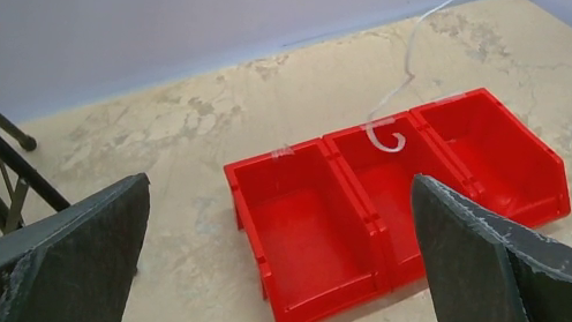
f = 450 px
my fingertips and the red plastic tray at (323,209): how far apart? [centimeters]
roughly 41.6 cm

